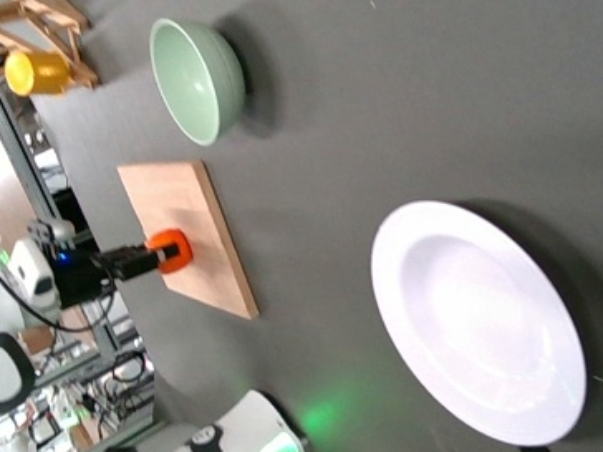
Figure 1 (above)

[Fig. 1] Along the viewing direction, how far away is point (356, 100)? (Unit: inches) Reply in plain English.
I'd say 21.9 inches.
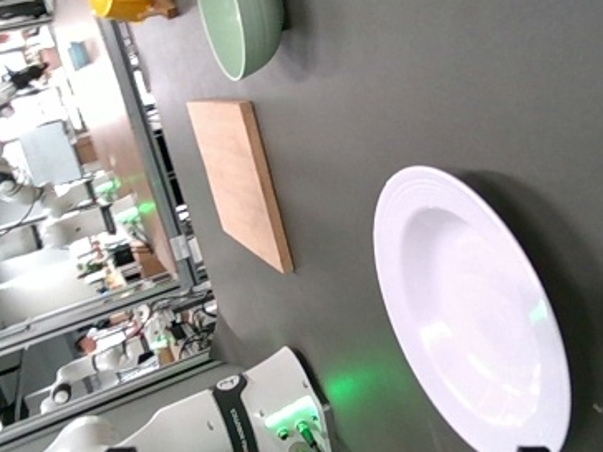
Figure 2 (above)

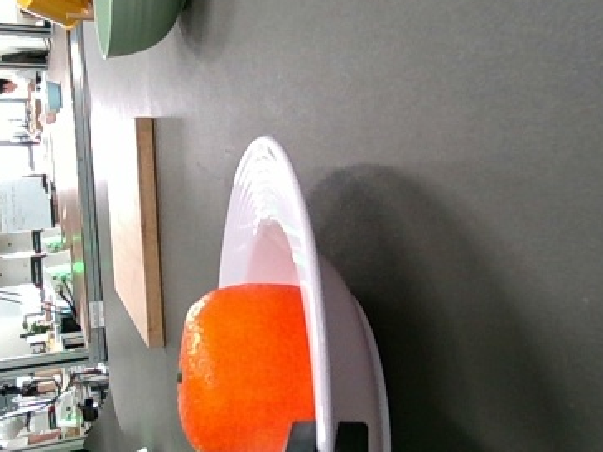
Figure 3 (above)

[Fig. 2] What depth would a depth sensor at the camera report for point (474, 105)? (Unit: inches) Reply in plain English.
Maybe 15.7 inches.
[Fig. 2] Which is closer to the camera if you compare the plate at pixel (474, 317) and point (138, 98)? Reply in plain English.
The plate at pixel (474, 317) is closest.
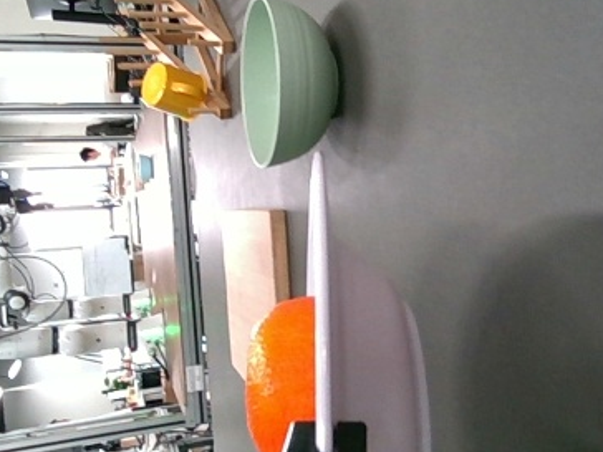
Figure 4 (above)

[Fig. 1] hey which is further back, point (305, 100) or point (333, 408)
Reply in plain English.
Point (333, 408) is further away.
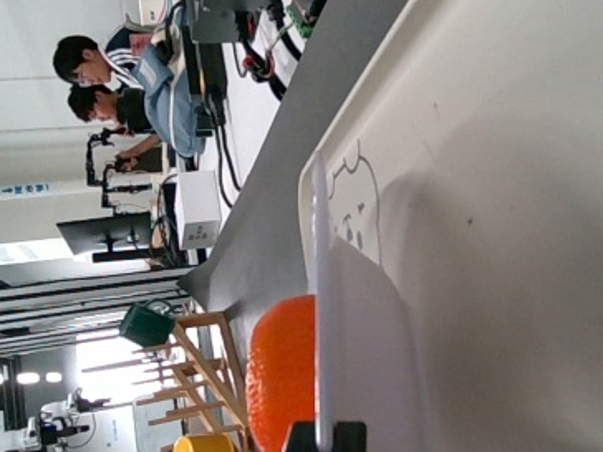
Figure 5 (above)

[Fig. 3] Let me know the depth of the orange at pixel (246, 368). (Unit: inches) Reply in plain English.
I'd say 8.1 inches.
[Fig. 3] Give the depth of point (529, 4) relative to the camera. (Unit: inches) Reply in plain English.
5.9 inches.
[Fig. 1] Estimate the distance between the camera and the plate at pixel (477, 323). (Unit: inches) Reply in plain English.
Around 20.9 inches.
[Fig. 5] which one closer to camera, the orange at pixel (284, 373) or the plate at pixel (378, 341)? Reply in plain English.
The nearer one is the plate.
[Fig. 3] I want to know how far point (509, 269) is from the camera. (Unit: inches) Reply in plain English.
It's roughly 6.4 inches from the lens.
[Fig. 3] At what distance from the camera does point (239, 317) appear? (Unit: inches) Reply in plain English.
Roughly 8.5 inches.
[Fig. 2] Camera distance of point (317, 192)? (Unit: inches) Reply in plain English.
28.0 inches from the camera.
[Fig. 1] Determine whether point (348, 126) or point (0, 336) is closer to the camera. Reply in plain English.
That would be point (348, 126).
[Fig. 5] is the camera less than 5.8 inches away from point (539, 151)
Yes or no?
no
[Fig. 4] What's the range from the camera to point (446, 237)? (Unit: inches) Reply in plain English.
Around 13.7 inches.
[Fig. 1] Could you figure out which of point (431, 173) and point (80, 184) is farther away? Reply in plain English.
Point (80, 184), I'd say.
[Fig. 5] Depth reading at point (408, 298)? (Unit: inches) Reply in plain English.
Somewhere near 11.4 inches.
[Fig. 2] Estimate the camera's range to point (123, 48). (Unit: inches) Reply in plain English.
Roughly 80.7 inches from the viewpoint.
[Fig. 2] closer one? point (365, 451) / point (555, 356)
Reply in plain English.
Point (555, 356) is nearer the lens.
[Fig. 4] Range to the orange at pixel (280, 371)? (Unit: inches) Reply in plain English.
8.2 inches from the camera.
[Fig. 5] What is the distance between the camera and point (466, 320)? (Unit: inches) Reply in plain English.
The depth is 9.3 inches.
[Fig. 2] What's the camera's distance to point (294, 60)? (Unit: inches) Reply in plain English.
Maybe 25.6 inches.
